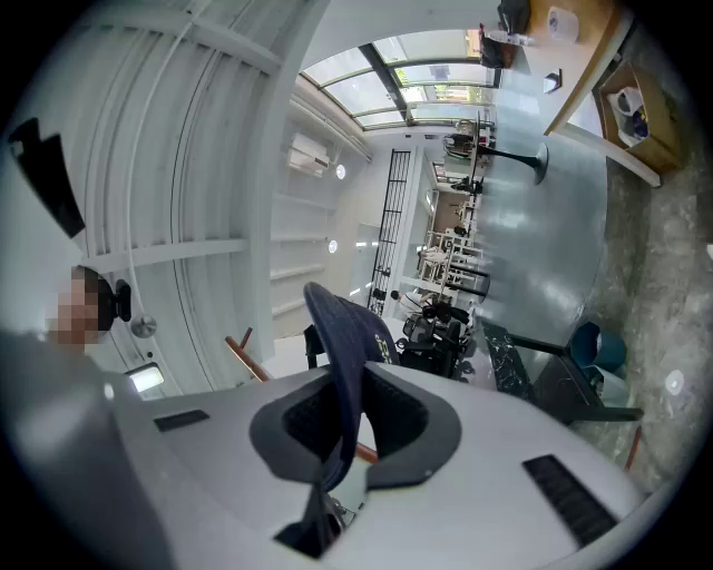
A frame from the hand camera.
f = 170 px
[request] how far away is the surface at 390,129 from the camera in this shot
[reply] 4.66 m
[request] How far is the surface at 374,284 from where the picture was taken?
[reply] 7.78 m
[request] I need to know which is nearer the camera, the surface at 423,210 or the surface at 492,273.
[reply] the surface at 492,273
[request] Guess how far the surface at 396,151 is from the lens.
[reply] 5.73 m
